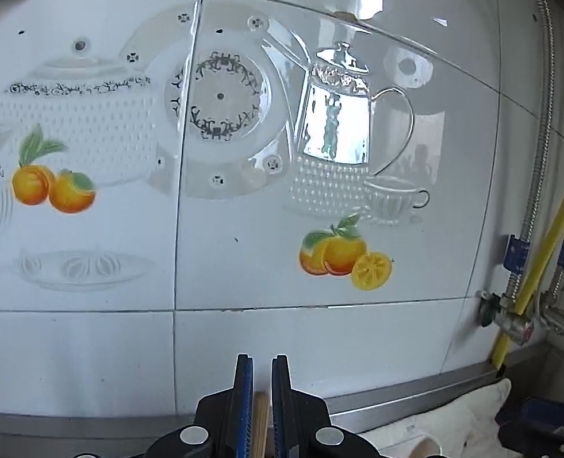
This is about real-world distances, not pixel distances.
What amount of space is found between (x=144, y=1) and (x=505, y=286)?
509mm

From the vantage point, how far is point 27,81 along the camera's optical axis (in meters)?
0.185

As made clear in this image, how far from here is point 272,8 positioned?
9.32 inches

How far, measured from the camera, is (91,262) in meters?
0.231

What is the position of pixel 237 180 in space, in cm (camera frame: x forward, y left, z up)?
(25.8, 3.3, 3.6)

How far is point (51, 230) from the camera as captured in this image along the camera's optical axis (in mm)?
215

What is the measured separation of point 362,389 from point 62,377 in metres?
0.307

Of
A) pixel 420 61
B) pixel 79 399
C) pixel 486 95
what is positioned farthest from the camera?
pixel 486 95

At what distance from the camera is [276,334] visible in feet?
0.986

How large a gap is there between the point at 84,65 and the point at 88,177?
0.268 ft

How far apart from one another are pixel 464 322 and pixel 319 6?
1.266 ft

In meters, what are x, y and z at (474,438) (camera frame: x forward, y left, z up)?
(0.407, -0.297, -0.301)

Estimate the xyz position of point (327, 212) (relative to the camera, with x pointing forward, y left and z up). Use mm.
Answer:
(291, -38, 14)

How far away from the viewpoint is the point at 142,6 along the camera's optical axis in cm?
20.3

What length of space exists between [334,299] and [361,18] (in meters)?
0.253

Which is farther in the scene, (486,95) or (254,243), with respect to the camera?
(486,95)

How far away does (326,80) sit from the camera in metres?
0.266

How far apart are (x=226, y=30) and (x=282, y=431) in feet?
0.827

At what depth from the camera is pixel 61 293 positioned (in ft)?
0.742

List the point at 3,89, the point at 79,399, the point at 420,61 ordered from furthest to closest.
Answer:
1. the point at 420,61
2. the point at 79,399
3. the point at 3,89

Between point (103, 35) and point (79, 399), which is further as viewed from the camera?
point (79, 399)

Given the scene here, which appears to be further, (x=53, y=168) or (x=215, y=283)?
(x=215, y=283)

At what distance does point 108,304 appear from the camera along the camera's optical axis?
24.2cm
